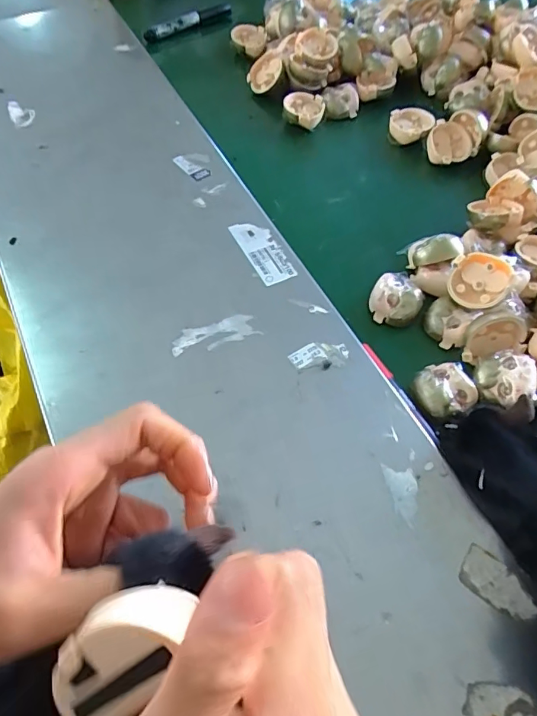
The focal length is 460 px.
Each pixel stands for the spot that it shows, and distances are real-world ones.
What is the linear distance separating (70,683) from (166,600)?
38mm

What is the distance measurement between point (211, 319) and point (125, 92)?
0.384m

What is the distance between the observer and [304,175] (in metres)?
0.513

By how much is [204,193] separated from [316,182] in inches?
4.96

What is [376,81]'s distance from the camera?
584 millimetres

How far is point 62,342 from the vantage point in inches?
14.43

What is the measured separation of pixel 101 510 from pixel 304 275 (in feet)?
0.875

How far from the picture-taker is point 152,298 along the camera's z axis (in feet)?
1.310

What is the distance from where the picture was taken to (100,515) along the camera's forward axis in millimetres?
217

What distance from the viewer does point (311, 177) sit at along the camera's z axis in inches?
20.01

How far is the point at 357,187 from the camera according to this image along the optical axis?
508 millimetres

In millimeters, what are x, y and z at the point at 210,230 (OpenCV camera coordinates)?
(-55, -121, 439)

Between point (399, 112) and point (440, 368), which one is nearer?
point (440, 368)

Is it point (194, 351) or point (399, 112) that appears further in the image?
point (399, 112)

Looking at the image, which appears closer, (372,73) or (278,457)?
(278,457)

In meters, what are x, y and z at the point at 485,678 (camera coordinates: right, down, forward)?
(0.122, 0.180, 0.261)

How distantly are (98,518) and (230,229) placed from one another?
0.297 meters

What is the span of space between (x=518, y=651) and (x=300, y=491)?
0.154 meters

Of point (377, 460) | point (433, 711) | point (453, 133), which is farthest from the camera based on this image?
point (453, 133)

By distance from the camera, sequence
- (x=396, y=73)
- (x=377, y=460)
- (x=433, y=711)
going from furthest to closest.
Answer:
(x=396, y=73) > (x=377, y=460) > (x=433, y=711)

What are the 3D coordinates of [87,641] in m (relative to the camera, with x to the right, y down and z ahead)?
(-0.058, 0.090, 0.148)

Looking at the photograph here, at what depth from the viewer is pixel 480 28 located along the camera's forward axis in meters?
0.575

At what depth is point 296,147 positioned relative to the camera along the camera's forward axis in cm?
54.1
